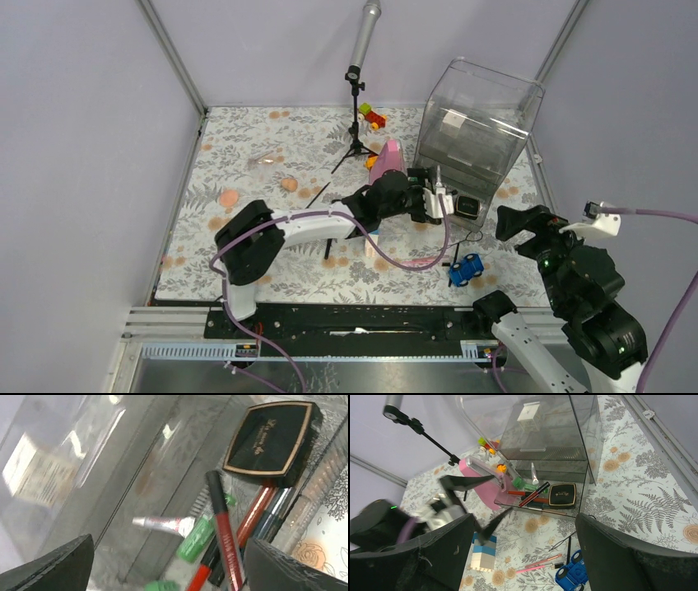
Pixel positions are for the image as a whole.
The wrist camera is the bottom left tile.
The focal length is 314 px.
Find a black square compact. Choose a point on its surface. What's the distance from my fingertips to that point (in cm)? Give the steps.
Where the fingertips would meet: pixel (166, 547), depth ≈ 14.9 cm
Black square compact: pixel (272, 439), depth ≈ 23.8 cm
Ahead = object depth - fingertip depth = 23.8 - 14.9 = 8.9 cm
Right of the fingertips ≈ 8.0 cm
Down from the fingertips ≈ -7.1 cm
Distance = √(ahead² + right² + down²) = √(8.9² + 8.0² + (-7.1)²) = 13.9 cm
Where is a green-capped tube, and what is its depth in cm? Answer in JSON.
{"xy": [194, 537], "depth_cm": 26.9}
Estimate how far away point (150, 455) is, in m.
0.283
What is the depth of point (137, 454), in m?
0.270
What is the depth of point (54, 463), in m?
0.283
